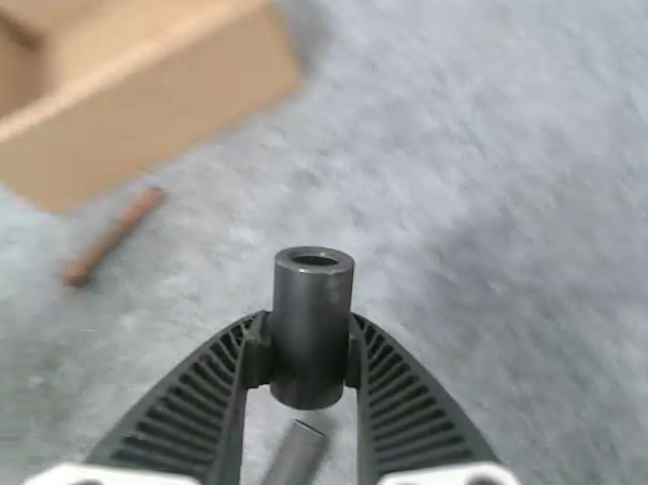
**Question:** distance camera the sleeve near 313,299
a) 23 cm
b) 87 cm
c) 12 cm
d) 44 cm
**Answer:** c

**Question:** distance camera point 367,425
a) 9 cm
b) 19 cm
**Answer:** a

**Question:** distance camera point 186,196
a) 17 cm
b) 52 cm
c) 30 cm
**Answer:** c

**Question:** distance camera point 235,414
a) 2 cm
b) 21 cm
c) 4 cm
d) 10 cm
**Answer:** d

**Question:** distance camera point 84,386
a) 39 cm
b) 26 cm
c) 59 cm
d) 17 cm
**Answer:** b

